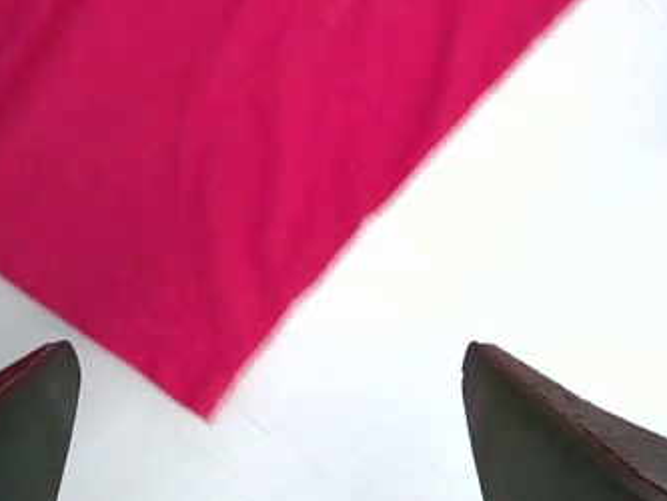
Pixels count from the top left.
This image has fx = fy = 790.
Can you tell how far the point at x=1, y=295 is from the camera?
[1] 483 millimeters
[2] 741 millimeters
[3] 315 millimeters
[4] 205 millimeters
3
The point at x=549, y=397 or the point at x=135, y=253: which one is farther away from the camera?
[1] the point at x=549, y=397
[2] the point at x=135, y=253
2
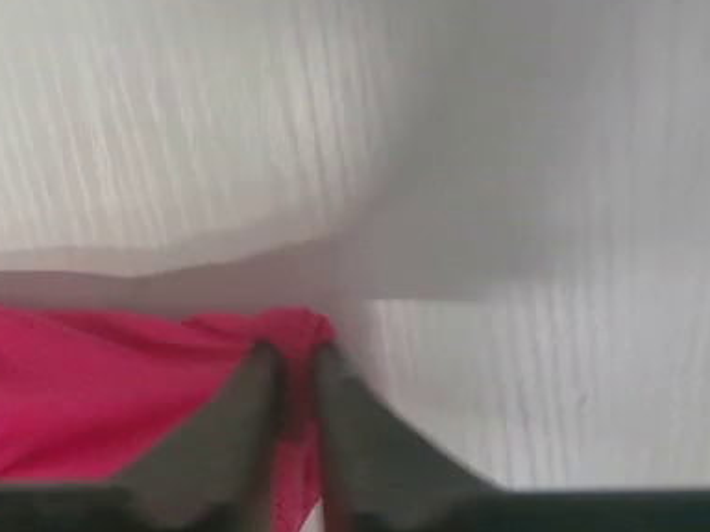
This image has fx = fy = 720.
Can you tell how far the point at x=363, y=266 is from the camera?
[1] 278 millimeters
[2] 154 millimeters
2
The point at x=514, y=183 or the point at x=87, y=379: which one is farther away from the camera?
[1] the point at x=514, y=183
[2] the point at x=87, y=379
2
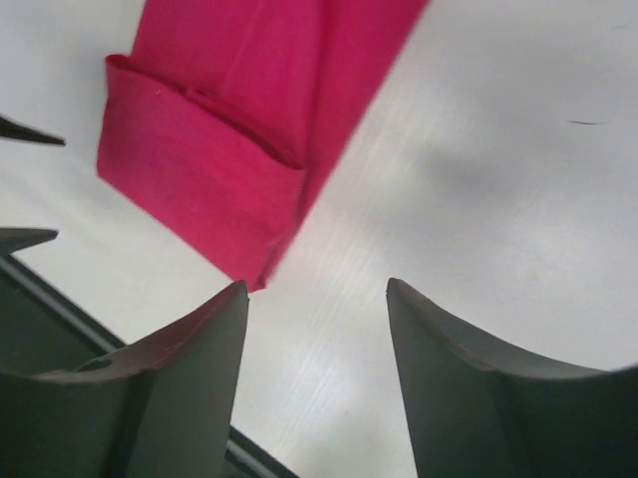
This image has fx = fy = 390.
Can you tell how far the point at x=584, y=190 is from the camera?
[1] 585 millimeters
[2] 353 millimeters
[3] 213 millimeters
3
The point at x=107, y=331 or the point at x=174, y=238: which one is farther away from the camera?
[1] the point at x=174, y=238
[2] the point at x=107, y=331
2
